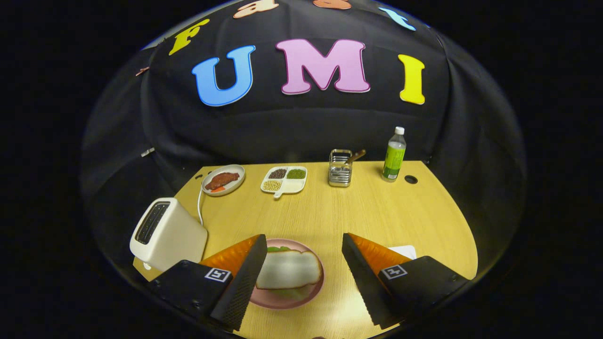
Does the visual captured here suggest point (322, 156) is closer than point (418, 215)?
No

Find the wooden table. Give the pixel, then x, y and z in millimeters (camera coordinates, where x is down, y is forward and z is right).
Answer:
[377,212], at (119, 398, 204)

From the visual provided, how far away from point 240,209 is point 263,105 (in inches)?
18.82

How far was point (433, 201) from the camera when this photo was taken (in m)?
0.381

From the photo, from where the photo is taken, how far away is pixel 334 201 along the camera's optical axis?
0.459 meters

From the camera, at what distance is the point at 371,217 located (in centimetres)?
38.3

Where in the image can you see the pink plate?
(282,300)

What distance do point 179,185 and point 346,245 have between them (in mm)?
1119

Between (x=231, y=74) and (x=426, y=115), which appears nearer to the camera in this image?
(x=231, y=74)

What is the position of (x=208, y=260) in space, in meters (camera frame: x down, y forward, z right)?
(0.073, 0.081, -0.072)

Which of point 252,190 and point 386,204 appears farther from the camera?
point 252,190

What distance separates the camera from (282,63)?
448 millimetres

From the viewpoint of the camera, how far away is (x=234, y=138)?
2.221 feet

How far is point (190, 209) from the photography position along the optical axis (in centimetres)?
46.5

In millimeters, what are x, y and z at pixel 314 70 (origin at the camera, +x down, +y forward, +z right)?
(-469, 467, 36)

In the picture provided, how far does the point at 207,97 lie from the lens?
1.729 ft

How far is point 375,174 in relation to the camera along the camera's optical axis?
0.560 m

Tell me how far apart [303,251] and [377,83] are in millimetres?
730

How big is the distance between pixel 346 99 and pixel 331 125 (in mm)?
144

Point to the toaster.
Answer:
(166, 234)

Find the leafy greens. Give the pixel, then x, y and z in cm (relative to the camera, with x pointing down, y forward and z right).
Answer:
(278, 248), at (19.0, 31.4, -6.3)
